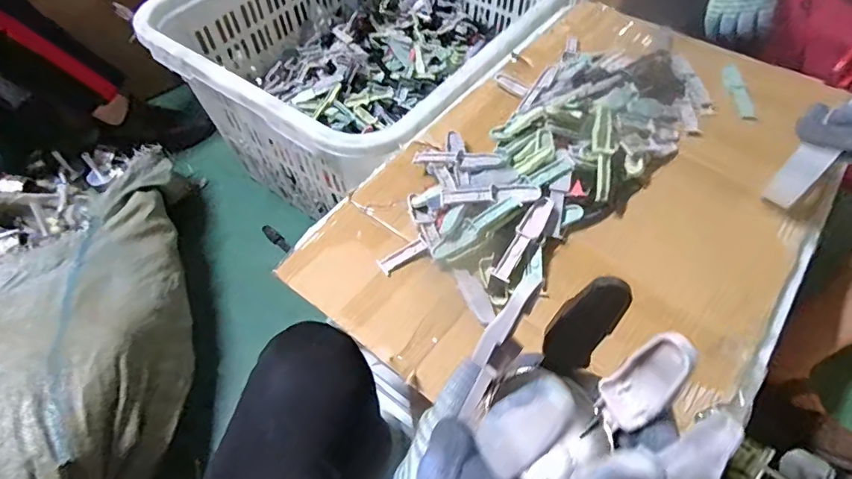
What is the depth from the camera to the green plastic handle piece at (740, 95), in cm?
65.4
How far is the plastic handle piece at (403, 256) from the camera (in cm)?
50.2
